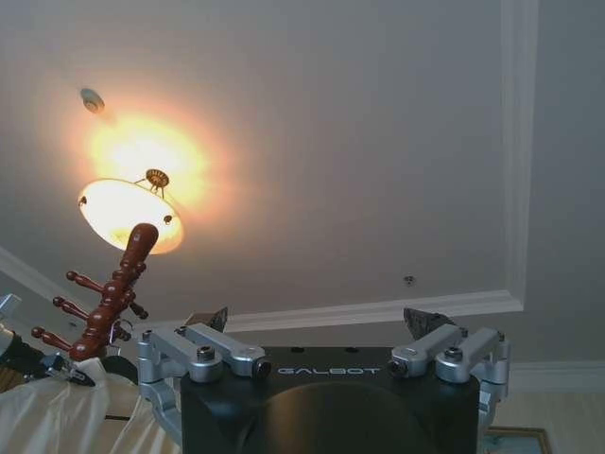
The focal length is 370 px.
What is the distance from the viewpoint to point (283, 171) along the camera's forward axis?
211.3 cm

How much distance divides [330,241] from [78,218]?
6.021ft

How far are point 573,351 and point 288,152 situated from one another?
2.83 meters

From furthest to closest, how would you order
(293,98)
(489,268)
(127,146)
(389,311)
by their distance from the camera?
(389,311), (489,268), (127,146), (293,98)

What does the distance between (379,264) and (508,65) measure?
1484 mm

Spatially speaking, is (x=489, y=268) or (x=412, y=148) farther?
(x=489, y=268)

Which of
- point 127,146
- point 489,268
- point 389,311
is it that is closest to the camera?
point 127,146

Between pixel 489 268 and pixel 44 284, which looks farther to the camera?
pixel 44 284

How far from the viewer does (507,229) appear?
2.21 metres

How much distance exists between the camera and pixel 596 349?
2.88 metres

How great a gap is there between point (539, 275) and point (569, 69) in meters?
1.38

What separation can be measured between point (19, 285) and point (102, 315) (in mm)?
3076

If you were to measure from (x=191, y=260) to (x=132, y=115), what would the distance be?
128.5cm

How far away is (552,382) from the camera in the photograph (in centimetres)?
307.9

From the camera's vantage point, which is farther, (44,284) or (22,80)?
(44,284)

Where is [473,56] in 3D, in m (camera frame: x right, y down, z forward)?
(0.726, -0.717, 1.518)

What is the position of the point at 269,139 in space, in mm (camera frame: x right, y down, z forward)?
(-147, -476, 1959)

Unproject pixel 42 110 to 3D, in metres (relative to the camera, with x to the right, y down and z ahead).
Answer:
(-1.396, -0.652, 2.004)

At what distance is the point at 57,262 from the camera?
322.1 cm

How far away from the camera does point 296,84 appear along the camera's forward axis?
5.610ft

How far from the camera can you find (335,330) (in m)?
3.19

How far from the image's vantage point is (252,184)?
2.22 metres

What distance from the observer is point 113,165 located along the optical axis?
7.362ft
